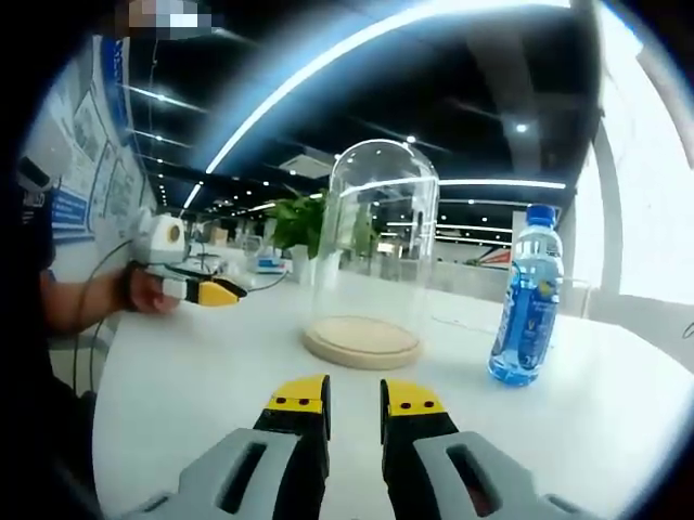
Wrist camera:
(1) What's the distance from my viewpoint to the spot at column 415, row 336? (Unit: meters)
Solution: 0.293 m or so.
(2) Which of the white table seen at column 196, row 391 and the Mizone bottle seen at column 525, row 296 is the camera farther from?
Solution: It's the Mizone bottle.
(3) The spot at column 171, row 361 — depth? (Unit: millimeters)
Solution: 150 mm.
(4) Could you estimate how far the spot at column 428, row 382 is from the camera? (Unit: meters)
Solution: The spot at column 428, row 382 sits about 0.208 m away.
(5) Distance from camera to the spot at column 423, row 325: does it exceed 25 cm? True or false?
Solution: True
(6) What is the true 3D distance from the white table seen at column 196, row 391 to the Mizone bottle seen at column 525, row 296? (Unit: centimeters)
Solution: Looks like 31.6 cm.
